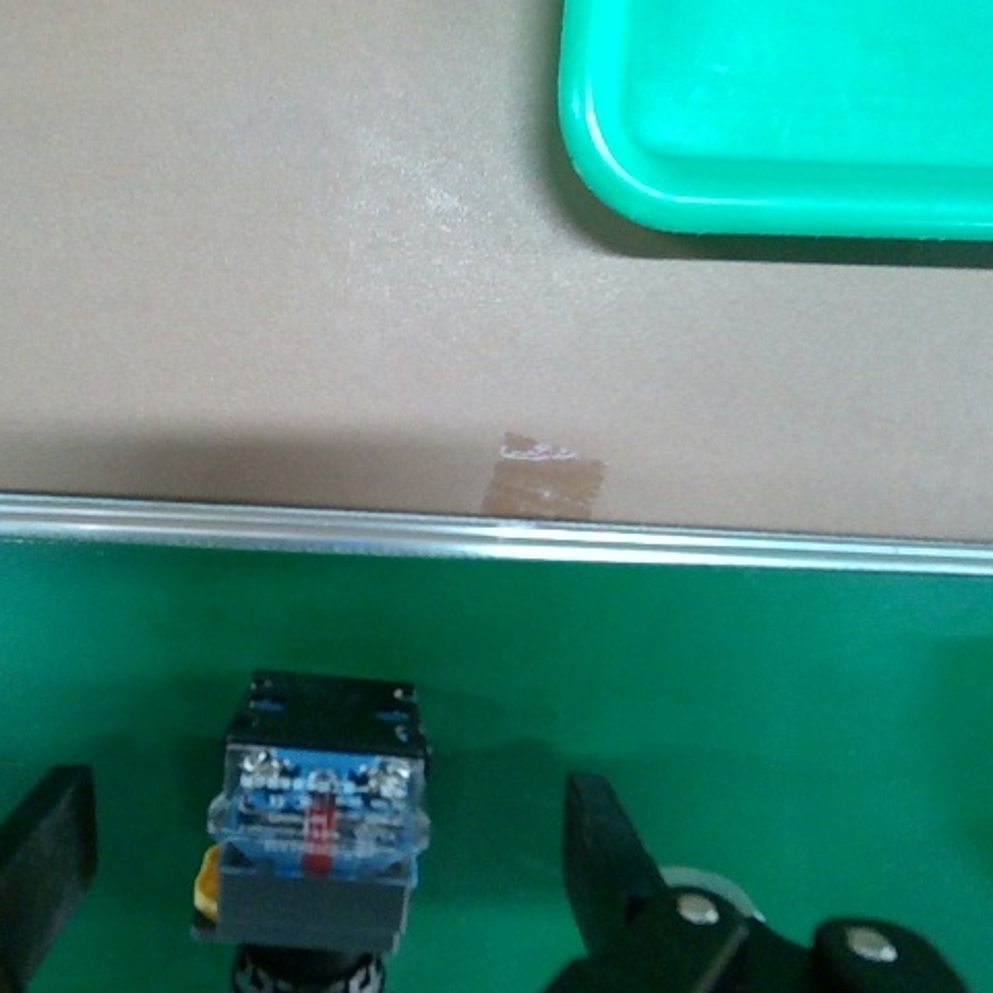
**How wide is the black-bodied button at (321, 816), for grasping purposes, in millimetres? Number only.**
36

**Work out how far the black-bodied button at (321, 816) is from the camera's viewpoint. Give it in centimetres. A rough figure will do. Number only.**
13

